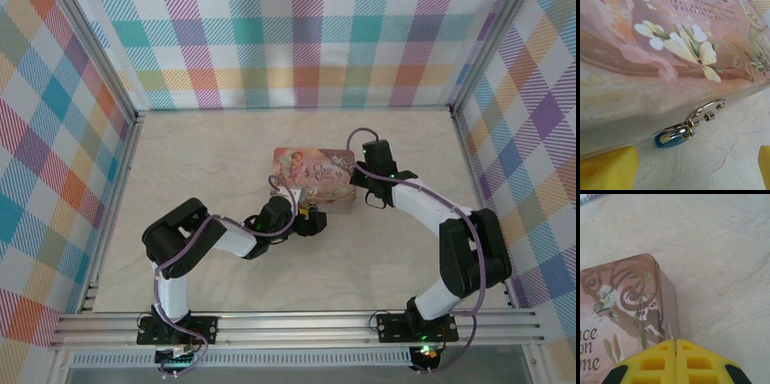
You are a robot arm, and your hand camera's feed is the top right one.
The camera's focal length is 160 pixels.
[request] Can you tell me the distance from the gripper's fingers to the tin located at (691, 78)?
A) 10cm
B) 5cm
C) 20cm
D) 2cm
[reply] B
